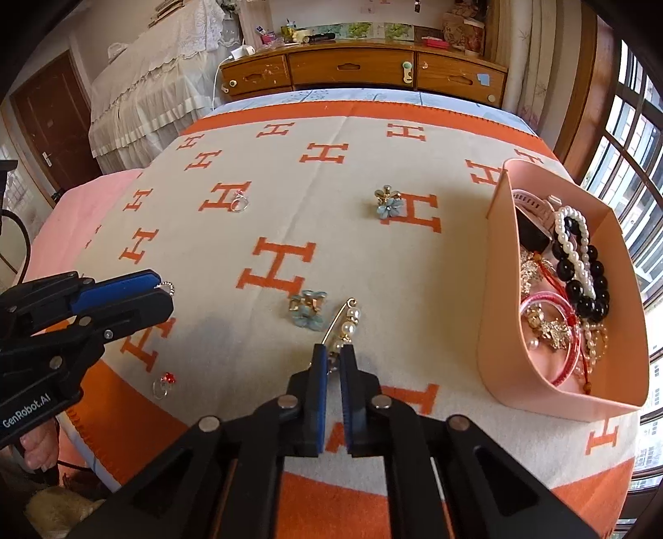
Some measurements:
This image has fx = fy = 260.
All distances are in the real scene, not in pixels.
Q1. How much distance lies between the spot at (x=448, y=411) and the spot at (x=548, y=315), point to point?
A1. 8.6 cm

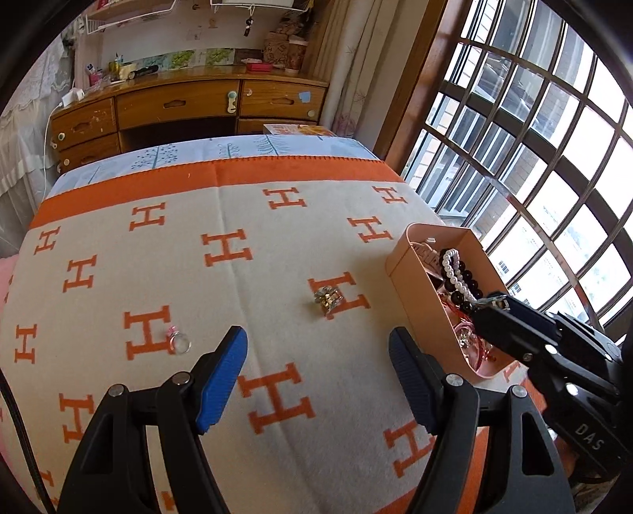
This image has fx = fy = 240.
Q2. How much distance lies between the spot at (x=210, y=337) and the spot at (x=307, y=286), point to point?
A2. 9.8 cm

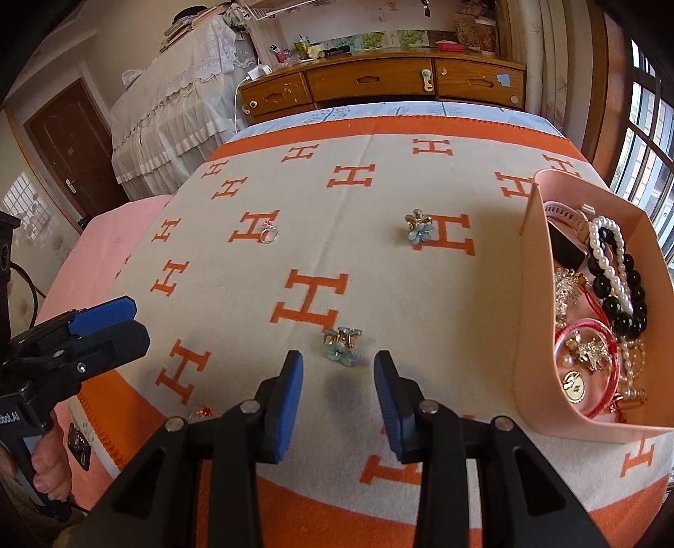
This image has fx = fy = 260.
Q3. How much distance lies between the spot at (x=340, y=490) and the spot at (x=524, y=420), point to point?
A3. 10.4 cm

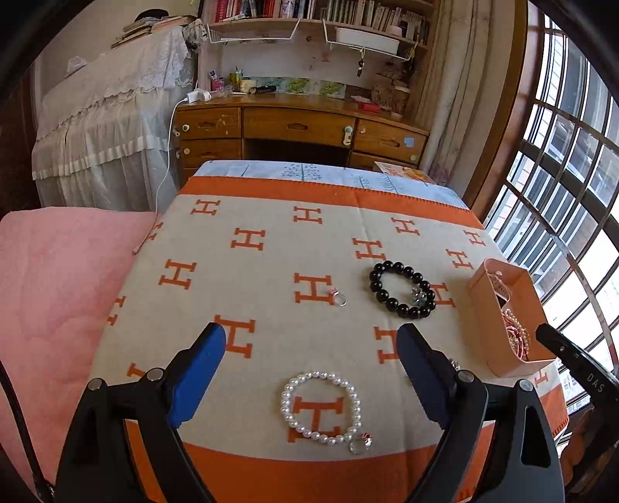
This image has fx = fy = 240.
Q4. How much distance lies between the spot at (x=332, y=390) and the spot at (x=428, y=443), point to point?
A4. 11.7 cm

